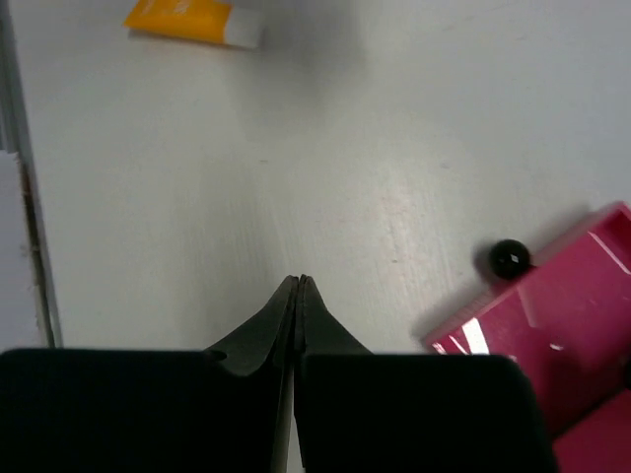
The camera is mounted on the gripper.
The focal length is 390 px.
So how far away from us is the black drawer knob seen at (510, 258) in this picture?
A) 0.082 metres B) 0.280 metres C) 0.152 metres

B)

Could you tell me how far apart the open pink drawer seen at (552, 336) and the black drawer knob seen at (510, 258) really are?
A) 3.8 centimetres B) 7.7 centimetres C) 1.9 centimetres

B)

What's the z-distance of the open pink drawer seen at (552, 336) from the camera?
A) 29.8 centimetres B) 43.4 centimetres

A)

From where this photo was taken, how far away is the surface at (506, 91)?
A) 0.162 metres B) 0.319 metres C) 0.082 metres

B)

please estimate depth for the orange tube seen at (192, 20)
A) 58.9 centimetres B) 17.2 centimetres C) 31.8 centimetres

C)

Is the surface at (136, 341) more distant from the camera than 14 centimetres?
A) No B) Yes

B)

